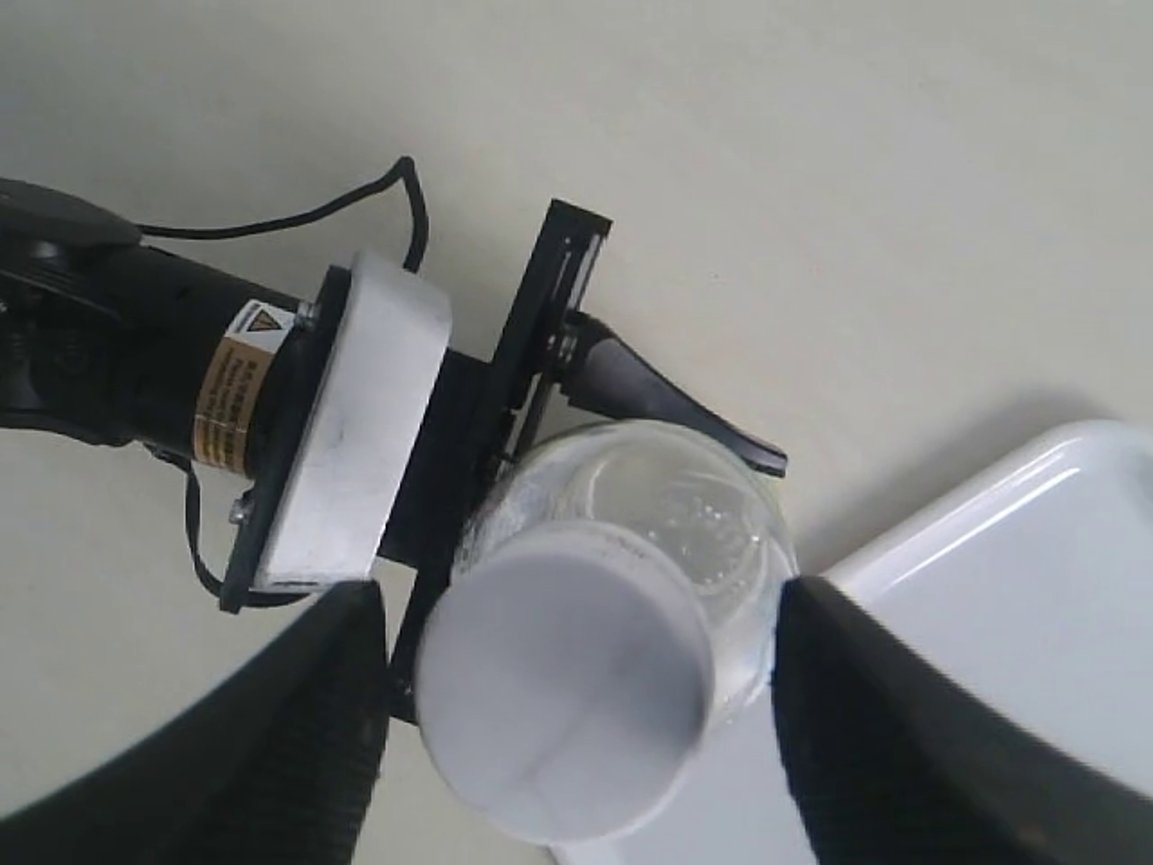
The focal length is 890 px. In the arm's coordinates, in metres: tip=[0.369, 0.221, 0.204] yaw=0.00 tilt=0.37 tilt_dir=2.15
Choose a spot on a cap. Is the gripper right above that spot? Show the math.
Cap: pixel (562, 682)
Going straight down, the gripper lands at: (584, 647)
Offset right in the picture ≈ -0.001 m
Offset up in the picture ≈ -0.002 m
Picture right, in the arm's axes = (cos(yaw), sin(yaw)) = (cos(0.00), sin(0.00)) = (1.000, 0.000)
Picture up, in the arm's axes = (-sin(yaw), cos(yaw)) = (0.000, 1.000)
Move = offset right × picture right + offset up × picture up = -0.001 × (1.000, 0.000) + (-0.002) × (0.000, 1.000) = (-0.001, -0.002) m
Goal = tip + move = (0.369, 0.221) + (-0.001, -0.002) = (0.368, 0.219) m
Length of the move = √((-0.001)² + (-0.002)²) = 0.002 m
Lined up (within 0.02 m)? 0.002 < 0.02, so yes
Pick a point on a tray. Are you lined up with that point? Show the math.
Tray: pixel (1027, 543)
Going straight down, the gripper lands at: (584, 647)
Offset right in the picture ≈ 0.119 m
Offset up in the picture ≈ -0.025 m, after correcting for the viewing angle (in raw pixels, the point is above the landing spot)
Picture right, in the arm's axes = (cos(yaw), sin(yaw)) = (cos(0.00), sin(0.00)) = (1.000, 0.000)
Picture up, in the arm's axes = (-sin(yaw), cos(yaw)) = (0.000, 1.000)
Move = offset right × picture right + offset up × picture up = 0.119 × (1.000, 0.000) + (-0.025) × (0.000, 1.000) = (0.119, -0.025) m
Goal = tip + move = (0.369, 0.221) + (0.119, -0.025) = (0.488, 0.196) m
Length of the move = √(0.119² + (-0.025)²) = 0.122 m
Lined up (within 0.02 m)? 0.122 ≥ 0.02, so no
